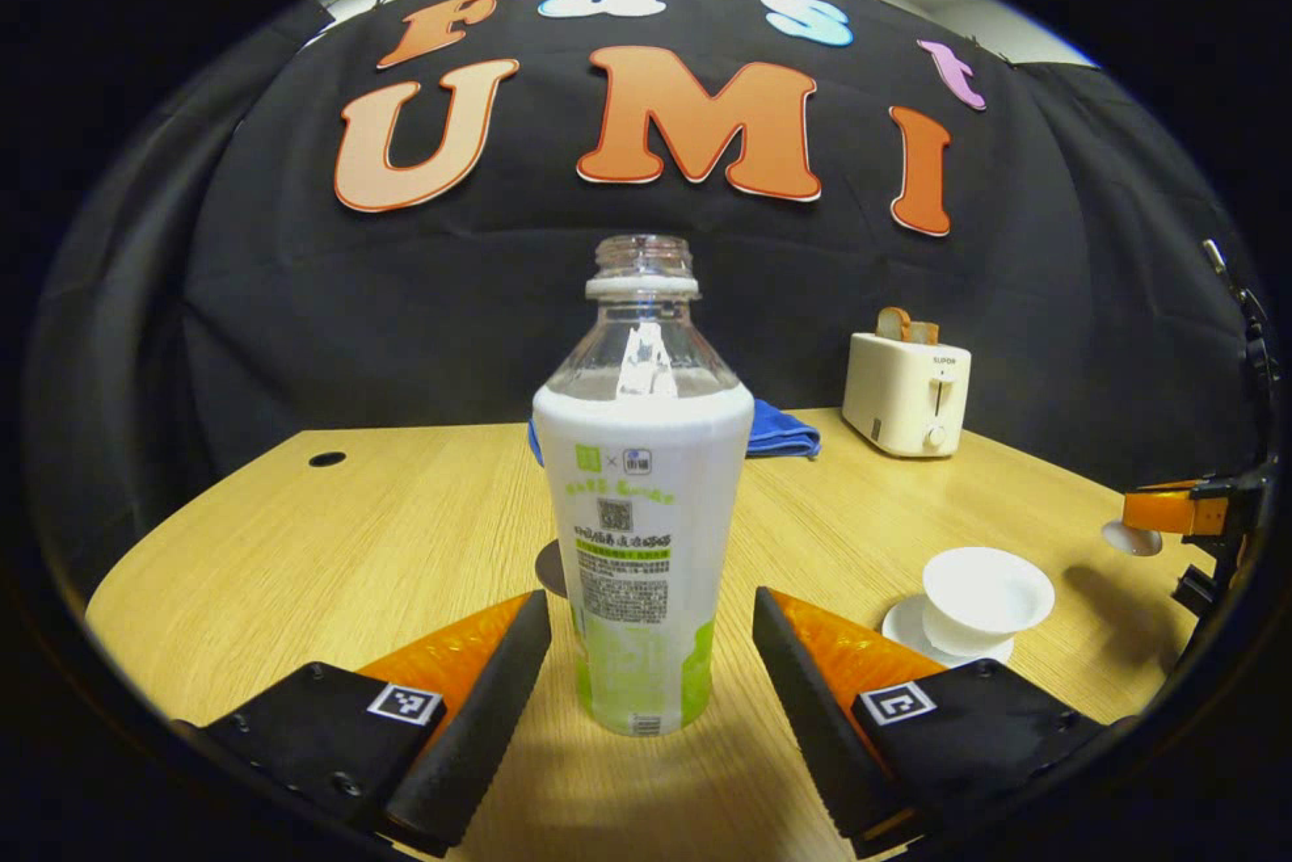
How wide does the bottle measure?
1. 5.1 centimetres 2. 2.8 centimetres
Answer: 1
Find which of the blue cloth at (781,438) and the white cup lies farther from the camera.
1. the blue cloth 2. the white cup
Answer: 1
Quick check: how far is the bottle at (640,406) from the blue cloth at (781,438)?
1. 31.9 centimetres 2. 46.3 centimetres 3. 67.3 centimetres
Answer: 2
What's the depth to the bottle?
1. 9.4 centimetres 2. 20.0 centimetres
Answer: 1
